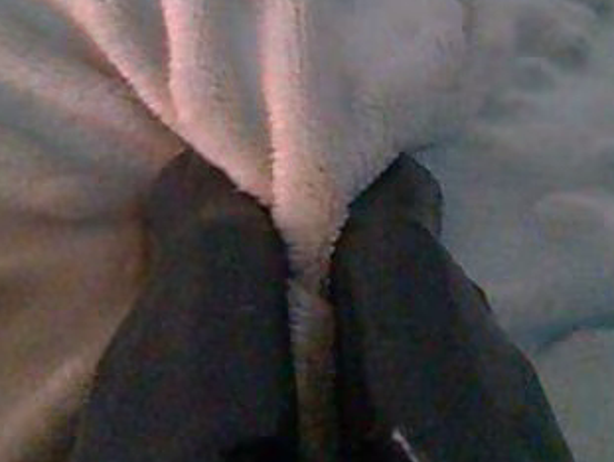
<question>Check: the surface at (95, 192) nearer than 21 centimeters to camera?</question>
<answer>Yes.</answer>
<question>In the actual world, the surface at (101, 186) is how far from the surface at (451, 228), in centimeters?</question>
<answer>4.3 centimeters.</answer>
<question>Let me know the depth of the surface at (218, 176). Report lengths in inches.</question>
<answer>3.4 inches.</answer>
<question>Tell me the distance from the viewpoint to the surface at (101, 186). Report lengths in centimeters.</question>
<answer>9.5 centimeters.</answer>
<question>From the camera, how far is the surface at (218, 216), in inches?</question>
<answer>3.2 inches.</answer>
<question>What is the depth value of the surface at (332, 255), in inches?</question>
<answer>3.2 inches.</answer>
